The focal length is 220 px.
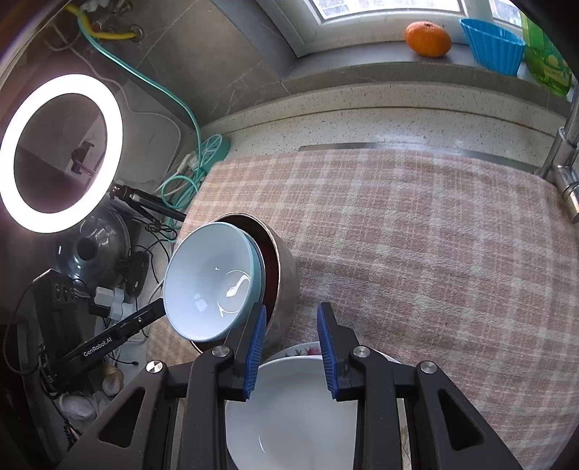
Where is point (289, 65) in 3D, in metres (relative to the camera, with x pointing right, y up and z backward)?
(-0.003, 0.376, -0.337)

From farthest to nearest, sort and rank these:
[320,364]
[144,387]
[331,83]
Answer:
[331,83], [320,364], [144,387]

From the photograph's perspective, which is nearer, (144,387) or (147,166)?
(144,387)

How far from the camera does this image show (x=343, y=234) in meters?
0.23

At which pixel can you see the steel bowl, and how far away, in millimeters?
(286, 286), 174 millimeters

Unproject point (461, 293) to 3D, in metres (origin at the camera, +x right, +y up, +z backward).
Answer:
(0.152, -0.038, -0.154)

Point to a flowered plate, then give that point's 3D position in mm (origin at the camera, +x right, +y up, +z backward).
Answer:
(304, 349), at (12, -87, -185)

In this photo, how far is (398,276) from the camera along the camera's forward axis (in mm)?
188

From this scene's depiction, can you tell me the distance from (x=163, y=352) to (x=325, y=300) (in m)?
0.31

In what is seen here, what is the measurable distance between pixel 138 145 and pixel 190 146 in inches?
6.43

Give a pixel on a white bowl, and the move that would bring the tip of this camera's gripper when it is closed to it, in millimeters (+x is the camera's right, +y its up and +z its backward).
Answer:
(297, 416), offset (5, -125, -46)

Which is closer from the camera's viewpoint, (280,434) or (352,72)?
(280,434)

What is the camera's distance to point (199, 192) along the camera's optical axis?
39.8cm

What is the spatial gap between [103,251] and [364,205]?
699 mm

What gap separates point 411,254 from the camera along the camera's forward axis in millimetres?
189

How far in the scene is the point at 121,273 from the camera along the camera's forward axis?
0.53m

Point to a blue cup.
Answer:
[492,45]

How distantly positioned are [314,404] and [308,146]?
1.207ft

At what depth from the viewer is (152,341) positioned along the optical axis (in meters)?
0.34

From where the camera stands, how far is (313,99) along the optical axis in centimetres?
34.4

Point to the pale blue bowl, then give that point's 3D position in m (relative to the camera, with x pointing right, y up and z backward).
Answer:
(210, 282), at (-0.078, -0.030, -0.207)

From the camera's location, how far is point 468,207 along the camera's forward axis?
0.17 meters

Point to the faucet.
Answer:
(565,152)
